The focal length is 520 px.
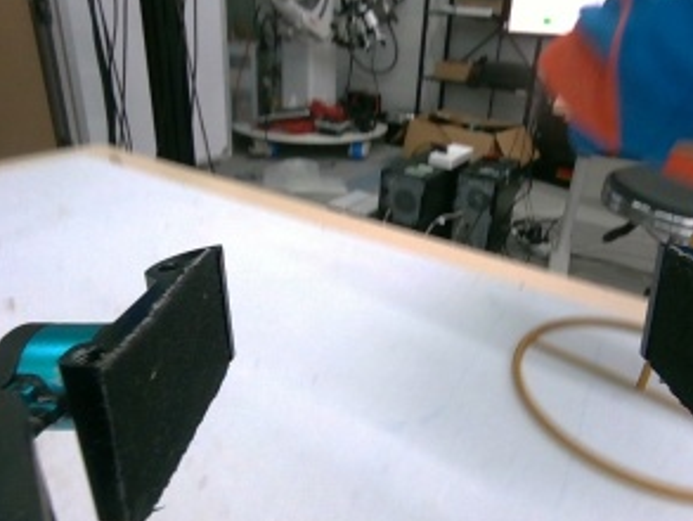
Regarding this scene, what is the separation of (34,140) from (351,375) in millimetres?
1990

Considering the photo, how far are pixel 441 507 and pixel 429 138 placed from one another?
2.598 meters

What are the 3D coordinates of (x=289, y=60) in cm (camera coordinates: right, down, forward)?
(-33.0, -118.5, 305.5)

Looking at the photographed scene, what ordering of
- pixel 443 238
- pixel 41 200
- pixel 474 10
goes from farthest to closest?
1. pixel 474 10
2. pixel 443 238
3. pixel 41 200

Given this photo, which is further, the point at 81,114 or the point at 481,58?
the point at 481,58

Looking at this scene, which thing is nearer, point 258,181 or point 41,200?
point 41,200

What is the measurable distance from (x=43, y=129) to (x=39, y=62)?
225 mm

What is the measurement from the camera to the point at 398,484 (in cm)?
24.7

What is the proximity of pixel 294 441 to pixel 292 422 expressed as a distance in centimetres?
1.4

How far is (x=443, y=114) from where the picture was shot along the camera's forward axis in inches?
115.49

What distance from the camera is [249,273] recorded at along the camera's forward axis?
0.428m

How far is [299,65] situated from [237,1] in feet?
1.680

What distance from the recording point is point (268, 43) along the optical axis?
310.1 cm

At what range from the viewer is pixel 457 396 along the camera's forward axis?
0.993ft

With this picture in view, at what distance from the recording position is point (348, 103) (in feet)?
10.801

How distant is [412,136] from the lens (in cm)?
274.0

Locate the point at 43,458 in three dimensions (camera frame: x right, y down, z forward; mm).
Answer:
(-144, 94, 256)

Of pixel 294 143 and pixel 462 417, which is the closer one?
pixel 462 417

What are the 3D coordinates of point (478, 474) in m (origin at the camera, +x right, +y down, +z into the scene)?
(0.066, 0.106, 0.252)

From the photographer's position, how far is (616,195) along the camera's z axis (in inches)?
37.40

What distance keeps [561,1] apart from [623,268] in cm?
99.2

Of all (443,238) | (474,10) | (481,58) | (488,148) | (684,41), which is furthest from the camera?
(481,58)

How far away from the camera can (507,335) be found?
0.360 metres
